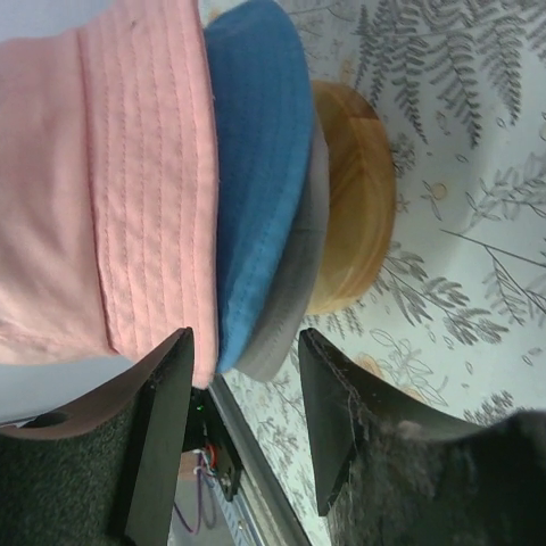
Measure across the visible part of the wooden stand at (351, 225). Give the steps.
Actual size ≈ 12.7 cm
Edge pixels: (350, 304), (355, 91)
Size in pixels = √((355 - 350)² + (304 - 91)²) = 213 px
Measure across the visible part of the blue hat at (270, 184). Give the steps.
Actual size ≈ 3.5 cm
Edge pixels: (220, 186), (304, 183)
Size in pixels = √((304 - 220)² + (186 - 183)²) = 84 px
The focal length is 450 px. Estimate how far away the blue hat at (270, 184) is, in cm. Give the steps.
Distance = focal length · actual size / size in pixels = 450 · 3.5 / 84 = 18.8 cm
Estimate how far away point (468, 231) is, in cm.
20.4
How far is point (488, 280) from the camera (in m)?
0.20
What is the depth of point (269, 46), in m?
0.19
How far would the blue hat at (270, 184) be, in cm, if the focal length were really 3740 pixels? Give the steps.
Distance = focal length · actual size / size in pixels = 3740 · 3.5 / 84 = 155.8 cm
